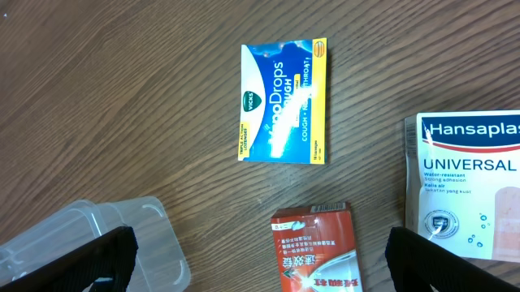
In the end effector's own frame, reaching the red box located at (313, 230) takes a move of 4.7 centimeters right, 9.1 centimeters down and 10.4 centimeters forward.
